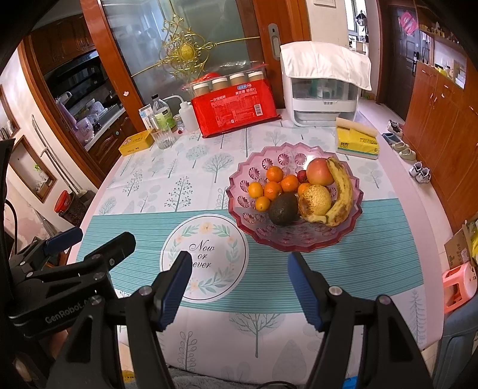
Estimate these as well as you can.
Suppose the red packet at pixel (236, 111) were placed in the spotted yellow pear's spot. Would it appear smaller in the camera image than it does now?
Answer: no
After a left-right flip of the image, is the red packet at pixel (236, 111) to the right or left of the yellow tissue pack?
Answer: right
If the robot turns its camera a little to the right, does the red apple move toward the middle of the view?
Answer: yes
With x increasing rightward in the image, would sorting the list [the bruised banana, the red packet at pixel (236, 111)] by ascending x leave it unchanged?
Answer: no
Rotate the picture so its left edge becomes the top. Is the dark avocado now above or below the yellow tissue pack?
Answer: above
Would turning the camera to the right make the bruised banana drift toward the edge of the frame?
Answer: no
